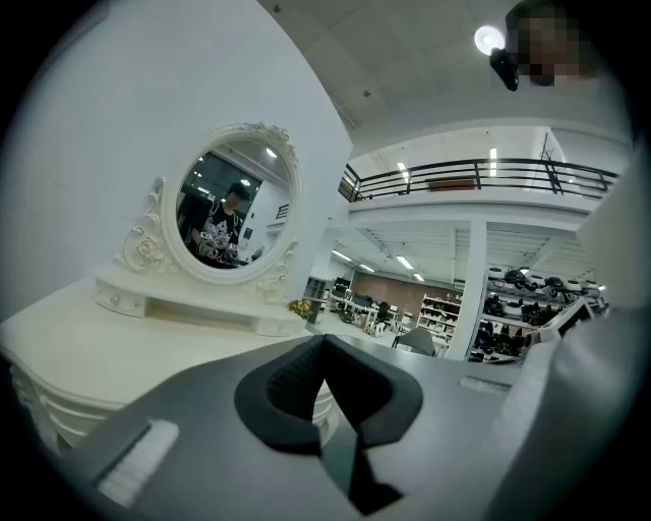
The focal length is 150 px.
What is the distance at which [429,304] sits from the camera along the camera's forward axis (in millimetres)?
4934

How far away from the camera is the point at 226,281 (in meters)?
0.502

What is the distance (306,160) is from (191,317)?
84.2 centimetres

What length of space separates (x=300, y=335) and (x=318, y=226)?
564mm

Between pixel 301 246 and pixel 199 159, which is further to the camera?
pixel 301 246

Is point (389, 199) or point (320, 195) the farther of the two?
point (389, 199)

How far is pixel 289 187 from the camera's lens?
0.676 metres

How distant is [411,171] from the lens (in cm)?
279.3

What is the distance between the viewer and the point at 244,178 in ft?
1.763

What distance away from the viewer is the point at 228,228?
1.725 ft

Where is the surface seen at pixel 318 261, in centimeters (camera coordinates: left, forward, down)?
(21.8, 458.3, 4.1)

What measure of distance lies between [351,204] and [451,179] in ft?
7.089

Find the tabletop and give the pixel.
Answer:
(112,352)

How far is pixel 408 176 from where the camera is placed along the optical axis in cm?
279.1

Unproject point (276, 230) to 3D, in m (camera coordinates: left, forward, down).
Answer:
(0.227, 0.671, -0.133)

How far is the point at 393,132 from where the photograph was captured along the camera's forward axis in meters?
3.302

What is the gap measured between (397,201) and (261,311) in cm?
281.3

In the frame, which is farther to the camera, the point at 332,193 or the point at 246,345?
the point at 332,193
